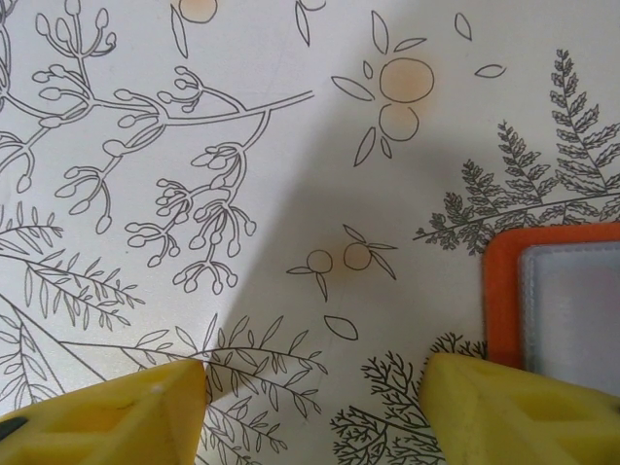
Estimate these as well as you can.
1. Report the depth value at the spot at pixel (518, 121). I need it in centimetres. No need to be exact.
The depth is 9 centimetres.
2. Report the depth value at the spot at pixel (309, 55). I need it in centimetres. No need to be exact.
Estimated at 9 centimetres.
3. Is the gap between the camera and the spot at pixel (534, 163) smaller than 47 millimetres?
no
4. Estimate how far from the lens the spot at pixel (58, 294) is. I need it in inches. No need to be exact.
The camera is 4 inches from the spot at pixel (58, 294).
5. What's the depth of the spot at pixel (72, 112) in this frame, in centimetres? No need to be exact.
Maybe 10 centimetres.
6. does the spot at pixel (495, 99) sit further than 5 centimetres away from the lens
yes
